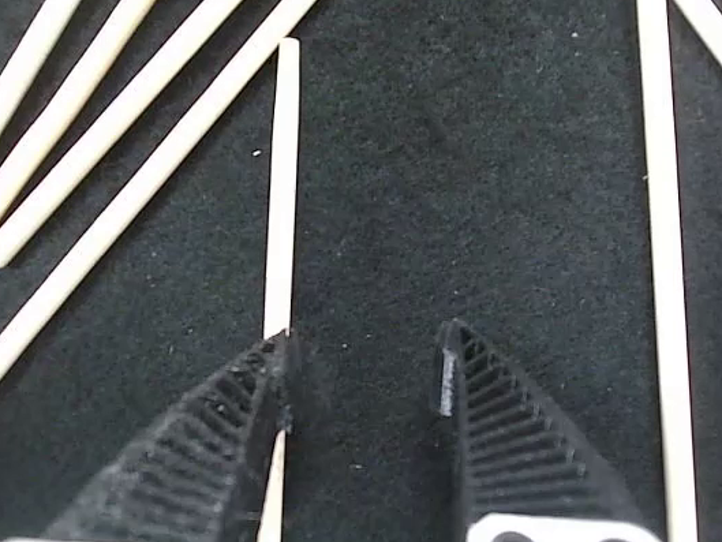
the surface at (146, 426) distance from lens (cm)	14
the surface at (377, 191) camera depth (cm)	14
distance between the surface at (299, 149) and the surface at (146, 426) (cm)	7
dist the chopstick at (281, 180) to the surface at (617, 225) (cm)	8
